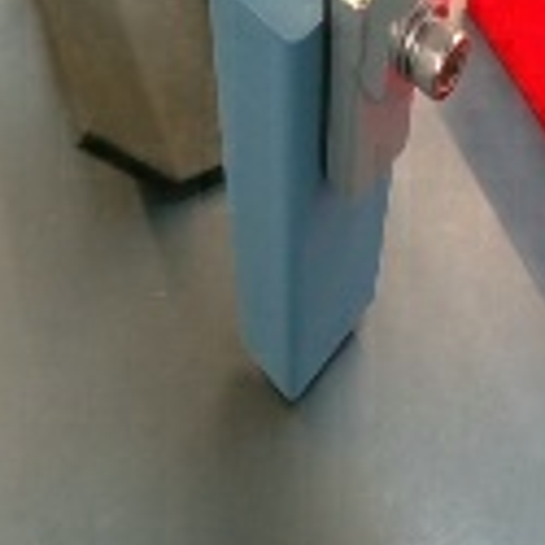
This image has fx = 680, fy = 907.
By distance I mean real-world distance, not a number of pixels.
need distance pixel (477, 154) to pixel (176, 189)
108 millimeters

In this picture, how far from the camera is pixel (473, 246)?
228 millimeters

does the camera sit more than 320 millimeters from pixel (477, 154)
no

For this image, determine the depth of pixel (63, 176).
238 millimeters

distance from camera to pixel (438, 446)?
198 millimeters

